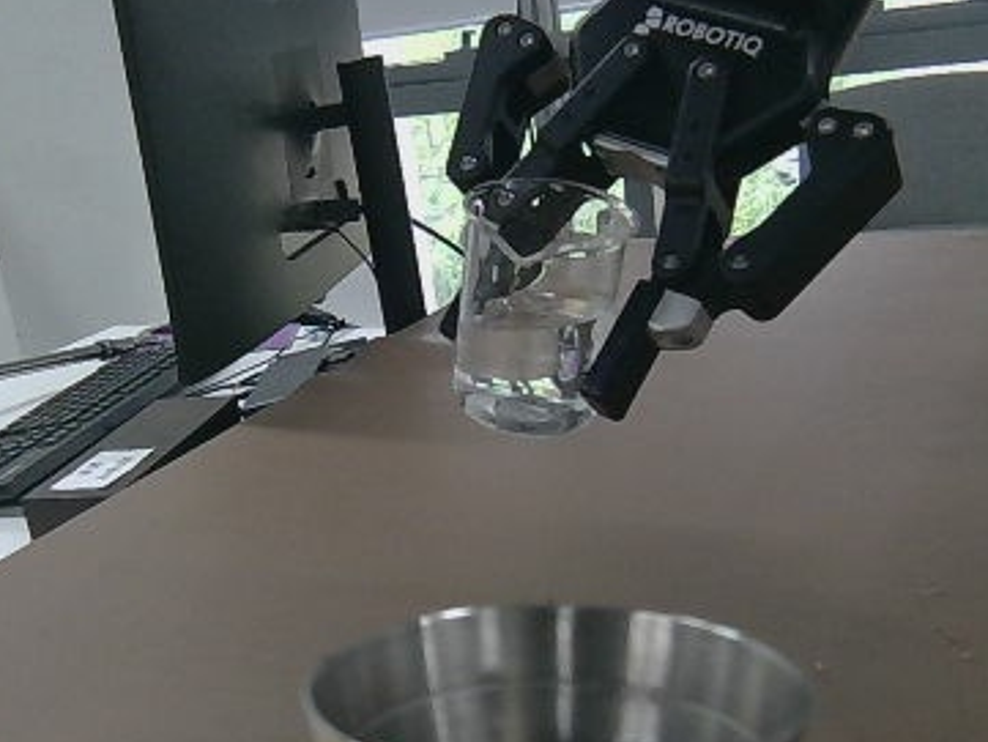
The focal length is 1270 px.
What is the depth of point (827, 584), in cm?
58.8
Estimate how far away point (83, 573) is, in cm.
71.5
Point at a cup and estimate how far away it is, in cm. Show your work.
Pixel: (543, 239)
Endpoints: (536, 434), (553, 180)
Apparent size = √((553 − 536)² + (434 − 180)²) = 255 px
Physical size ≈ 7.1 cm
Depth = focal length × physical size / apparent size = 1270 × 7.1 / 255 = 35.4 cm
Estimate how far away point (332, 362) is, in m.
1.244
